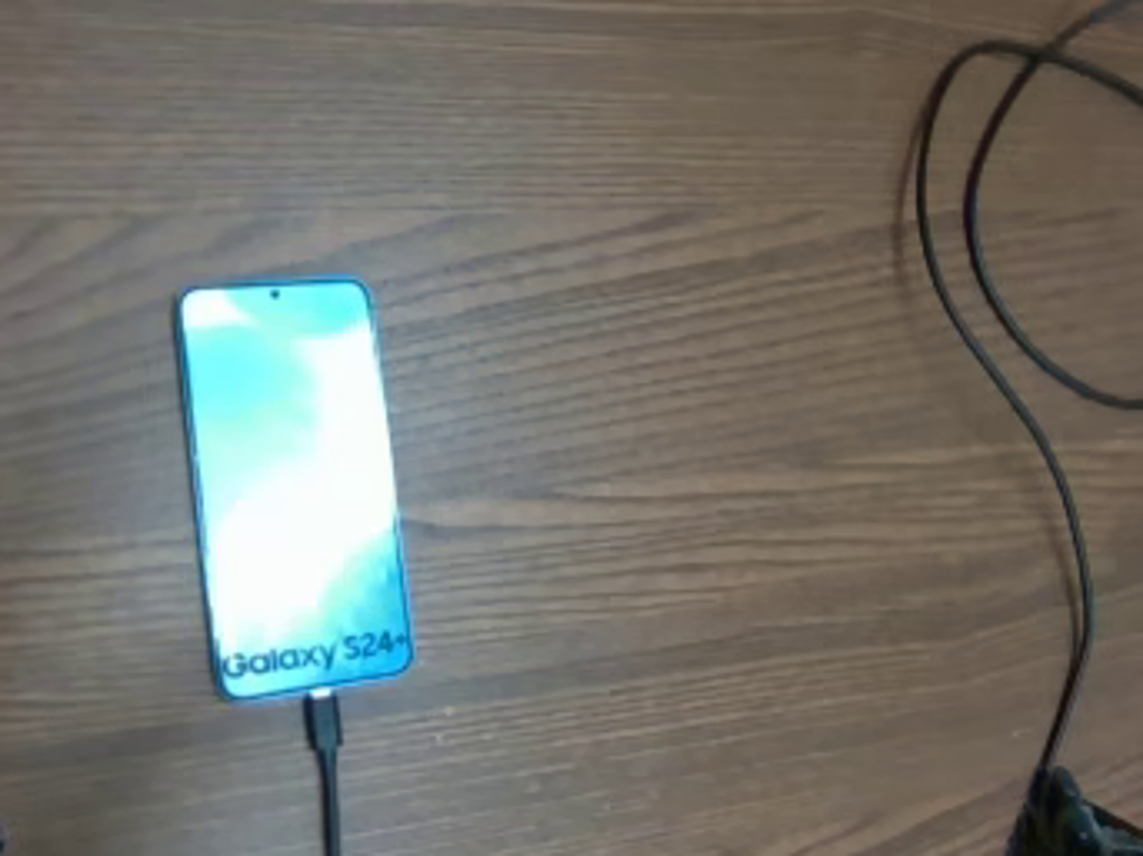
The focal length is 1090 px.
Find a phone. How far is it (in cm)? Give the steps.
Pixel: (278, 338)
Edge pixels: (271, 283), (316, 687)
Apparent size = √((316 − 271)² + (687 − 283)²) = 406 px
Physical size ≈ 15.5 cm
Depth = focal length × physical size ÷ apparent size = 1090 × 15.5 ÷ 406 = 41.6 cm
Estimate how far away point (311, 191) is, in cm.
43.6
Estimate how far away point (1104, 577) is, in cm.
55.3
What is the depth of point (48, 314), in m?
0.399
